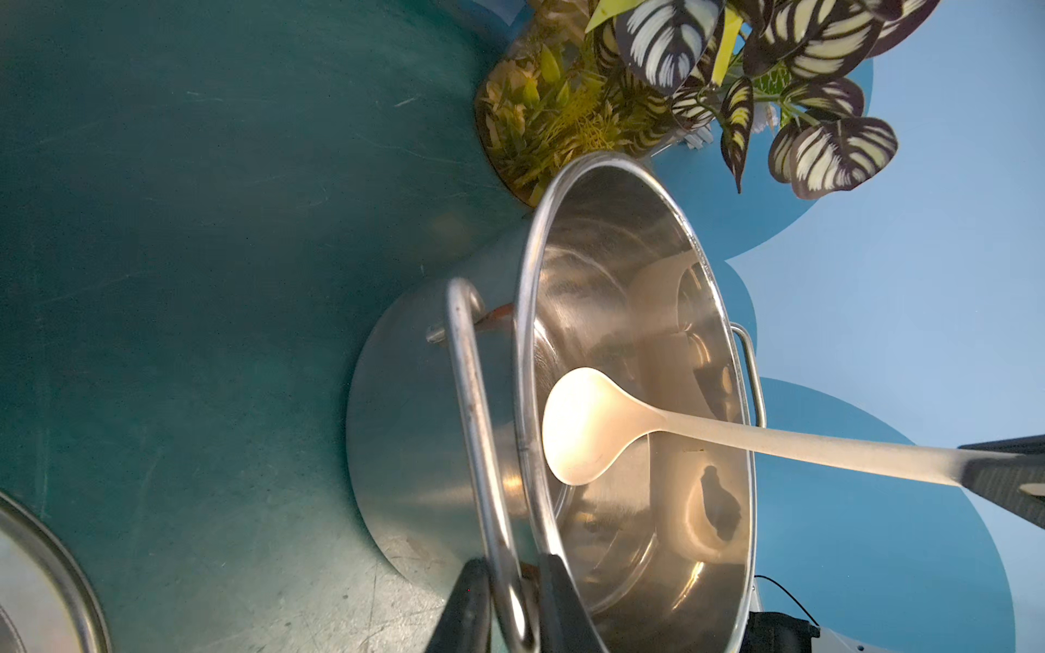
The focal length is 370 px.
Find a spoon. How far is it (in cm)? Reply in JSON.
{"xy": [596, 418], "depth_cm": 27.8}
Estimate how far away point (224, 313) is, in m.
0.196
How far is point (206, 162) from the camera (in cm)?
20.1
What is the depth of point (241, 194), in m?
0.210
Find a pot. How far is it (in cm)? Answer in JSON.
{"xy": [596, 282], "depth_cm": 28.7}
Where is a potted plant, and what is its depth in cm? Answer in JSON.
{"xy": [683, 78], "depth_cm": 19.4}
